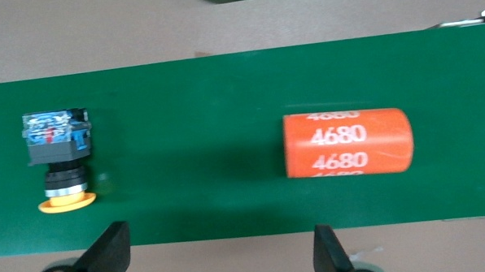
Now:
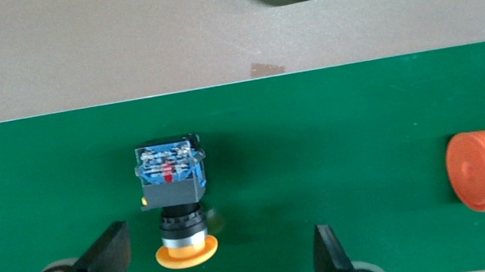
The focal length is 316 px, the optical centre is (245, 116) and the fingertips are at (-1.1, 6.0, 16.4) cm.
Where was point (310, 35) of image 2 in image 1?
[244, 29]
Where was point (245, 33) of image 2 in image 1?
[189, 26]
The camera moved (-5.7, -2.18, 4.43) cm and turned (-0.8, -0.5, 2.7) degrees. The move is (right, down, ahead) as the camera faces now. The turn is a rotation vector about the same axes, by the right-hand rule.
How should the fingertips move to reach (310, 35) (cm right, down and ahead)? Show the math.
Match in image 1: (244, 29)
Lens distortion: small
Corrected for the turn = (244, 29) rotated by (0.8, 0.5, -2.7) degrees = (243, 24)
Disparity in x = 243 − 310 = -67 px
Pixels from centre = 243 − 245 = -2 px
Depth = (focal length × move right − pixels from centre × move ahead) ÷ disparity = (316 × (-5.7) − (-2) × 4.43) ÷ (-67) = (-1801.2 − (-8.86)) ÷ (-67) = -1792.34 ÷ (-67) = 26.8 cm
Right of the camera = (x − centre x) × depth ÷ focal length = (310 − 245) × 26.8 ÷ 316 = 5.5 cm
Down from the camera = (y − centre y) × depth ÷ focal length = (35 − 116) × 26.8 ÷ 316 = -6.9 cm
From the fingertips = (right, down, depth) − fingertips = (5.5, -6.9, 26.8) − (-1.1, 6.0, 16.4) = (6.6, -12.9, 10.4) cm
Between the fingers? no
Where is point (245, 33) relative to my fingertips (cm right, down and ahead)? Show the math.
Match in image 1: (189, 26)
Lens distortion: small
Corrected for the turn = (189, 26) rotated by (0.8, 0.5, -2.7) degrees = (187, 24)
Disparity in x = 187 − 245 = -58 px
Pixels from centre = 187 − 245 = -58 px
Depth = (focal length × move right − pixels from centre × move ahead) ÷ disparity = (316 × (-5.7) − (-58) × 4.43) ÷ (-58) = (-1801.2 − (-256.94)) ÷ (-58) = -1544.26 ÷ (-58) = 26.6 cm
Right of the camera = (x − centre x) × depth ÷ focal length = (245 − 245) × 26.6 ÷ 316 = 0.0 cm
Down from the camera = (y − centre y) × depth ÷ focal length = (33 − 116) × 26.6 ÷ 316 = -7.0 cm
From the fingertips = (right, down, depth) − fingertips = (0.0, -7.0, 26.6) − (-1.1, 6.0, 16.4) = (1.1, -13.0, 10.2) cm
Between the fingers? no
